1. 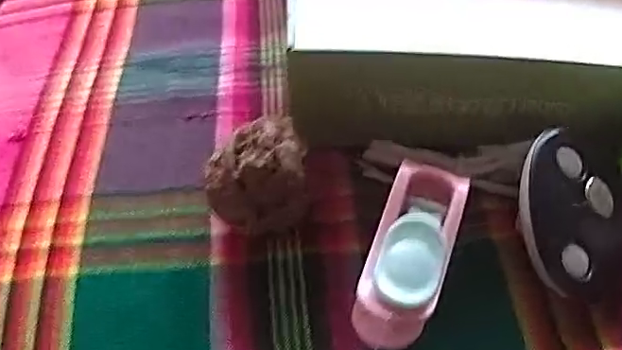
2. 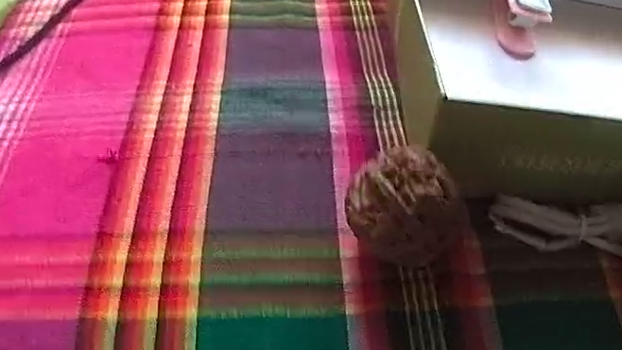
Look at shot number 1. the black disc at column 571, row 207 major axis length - 4 cm
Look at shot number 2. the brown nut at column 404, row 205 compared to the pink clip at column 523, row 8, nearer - the brown nut
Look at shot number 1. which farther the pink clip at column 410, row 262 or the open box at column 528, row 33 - the open box
